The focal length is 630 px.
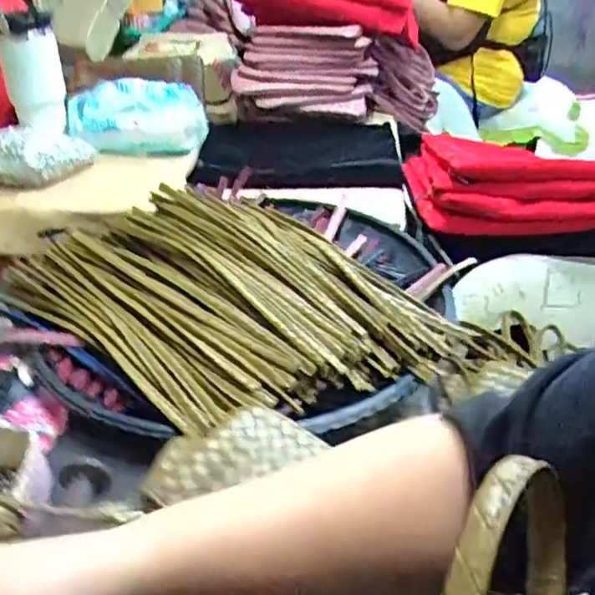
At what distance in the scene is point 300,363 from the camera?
0.533 meters

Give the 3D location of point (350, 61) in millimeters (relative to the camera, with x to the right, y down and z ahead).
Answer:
(92, -408, 1089)

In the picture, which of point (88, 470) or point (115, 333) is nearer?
point (88, 470)

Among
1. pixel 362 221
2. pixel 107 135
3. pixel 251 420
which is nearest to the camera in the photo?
pixel 251 420

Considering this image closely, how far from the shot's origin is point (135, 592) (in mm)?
238

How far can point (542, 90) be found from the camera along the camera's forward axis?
166.5cm

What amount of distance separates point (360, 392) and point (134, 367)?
0.200m

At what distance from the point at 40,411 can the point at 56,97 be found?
66.0 cm

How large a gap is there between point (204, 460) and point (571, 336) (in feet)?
1.932

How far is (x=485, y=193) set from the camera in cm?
75.6

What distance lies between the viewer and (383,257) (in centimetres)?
75.3

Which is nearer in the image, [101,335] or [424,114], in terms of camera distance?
[101,335]

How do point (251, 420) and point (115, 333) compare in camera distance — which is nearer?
point (251, 420)

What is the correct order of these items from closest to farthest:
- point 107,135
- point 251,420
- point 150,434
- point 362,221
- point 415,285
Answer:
point 251,420 < point 150,434 < point 415,285 < point 362,221 < point 107,135

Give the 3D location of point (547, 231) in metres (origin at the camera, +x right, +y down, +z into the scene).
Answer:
(0.307, -0.081, 0.773)

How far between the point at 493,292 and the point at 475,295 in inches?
1.07

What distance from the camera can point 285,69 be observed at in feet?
3.512

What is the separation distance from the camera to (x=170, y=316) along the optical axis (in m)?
0.588

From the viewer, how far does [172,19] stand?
1.663 m

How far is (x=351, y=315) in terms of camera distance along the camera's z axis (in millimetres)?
574

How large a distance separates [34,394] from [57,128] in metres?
0.611

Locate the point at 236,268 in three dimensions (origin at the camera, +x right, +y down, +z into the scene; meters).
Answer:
(-0.059, -0.028, 0.619)

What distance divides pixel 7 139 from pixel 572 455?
905 millimetres
